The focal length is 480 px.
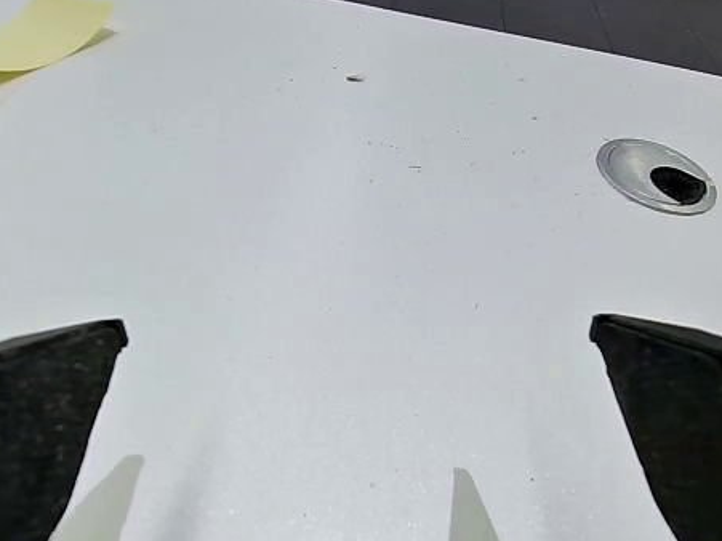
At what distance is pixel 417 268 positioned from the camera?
189 mm

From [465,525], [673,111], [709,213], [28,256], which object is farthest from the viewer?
[673,111]

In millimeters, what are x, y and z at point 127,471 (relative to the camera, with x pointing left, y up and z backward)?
(61, -53, -126)

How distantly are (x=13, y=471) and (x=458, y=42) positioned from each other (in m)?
0.340

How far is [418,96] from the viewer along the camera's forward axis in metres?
0.281

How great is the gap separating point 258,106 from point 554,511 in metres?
0.223

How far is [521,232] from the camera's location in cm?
21.1

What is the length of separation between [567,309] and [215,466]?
0.136m

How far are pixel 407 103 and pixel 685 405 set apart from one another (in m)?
0.237

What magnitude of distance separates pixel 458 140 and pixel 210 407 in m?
0.183

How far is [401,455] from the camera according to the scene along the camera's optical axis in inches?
5.34

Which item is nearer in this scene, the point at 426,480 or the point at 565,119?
the point at 426,480

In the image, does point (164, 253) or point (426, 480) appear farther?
point (164, 253)

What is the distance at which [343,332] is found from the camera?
16.5cm

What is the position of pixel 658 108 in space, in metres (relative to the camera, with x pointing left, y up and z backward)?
(-0.187, 0.101, -0.307)

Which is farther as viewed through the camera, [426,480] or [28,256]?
[28,256]

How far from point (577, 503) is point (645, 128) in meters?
0.241

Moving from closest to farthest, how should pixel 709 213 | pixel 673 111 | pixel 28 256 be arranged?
pixel 28 256
pixel 709 213
pixel 673 111

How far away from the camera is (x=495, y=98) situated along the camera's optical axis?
0.290 meters

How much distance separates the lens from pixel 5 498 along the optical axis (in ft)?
0.212

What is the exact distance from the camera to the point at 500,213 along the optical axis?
0.716 ft

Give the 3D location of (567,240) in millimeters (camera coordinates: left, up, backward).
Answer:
(-91, 13, -211)

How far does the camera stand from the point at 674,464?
0.222 feet
